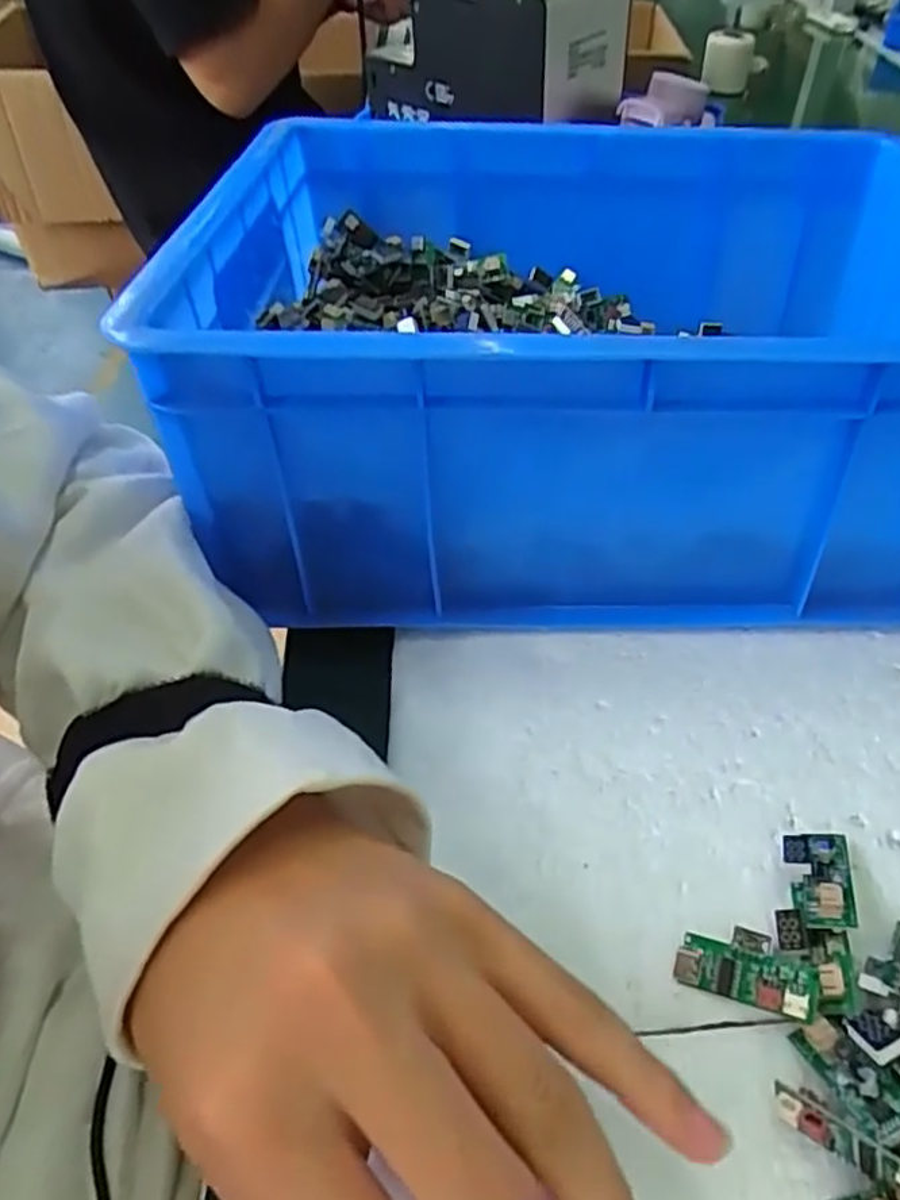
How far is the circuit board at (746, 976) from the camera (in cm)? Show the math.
Edges: (677, 952), (818, 997)
Actual span ≈ 4.3 cm
Span in pixels = √((818 − 677)² + (997 − 952)²) = 148 px
Focal length ≈ 790 px
Depth = focal length × actual span / span in pixels = 790 × 4.3 / 148 = 23.0 cm
